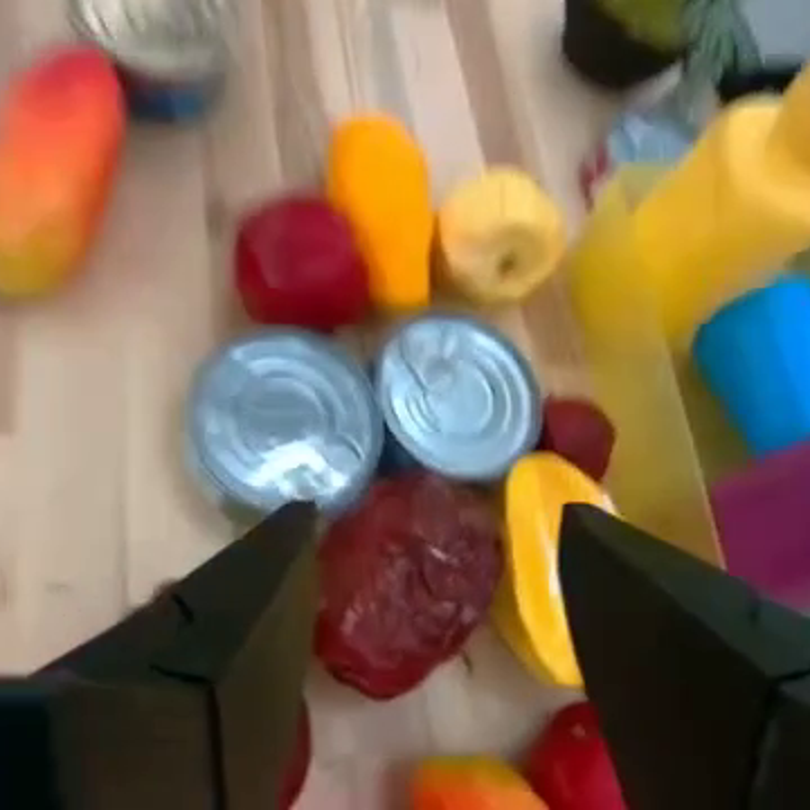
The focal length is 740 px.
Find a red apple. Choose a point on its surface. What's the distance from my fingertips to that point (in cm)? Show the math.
Where the fingertips would meet: pixel (439, 536), depth ≈ 10.9 cm
Red apple: pixel (302, 273), depth ≈ 32.9 cm
Ahead = object depth - fingertip depth = 32.9 - 10.9 = 22.0 cm
Right of the fingertips ≈ -4.0 cm
Down from the fingertips ≈ -8.0 cm
Straight-line distance = √(ahead² + right² + down²) = √(22.0² + (-4.0)² + (-8.0)²) = 23.7 cm
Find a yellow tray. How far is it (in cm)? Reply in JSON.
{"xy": [680, 446], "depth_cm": 34.0}
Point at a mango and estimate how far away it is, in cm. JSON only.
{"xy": [50, 165], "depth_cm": 30.8}
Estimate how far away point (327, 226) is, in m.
0.34
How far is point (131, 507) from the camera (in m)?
0.32
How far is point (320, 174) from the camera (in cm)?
41.8
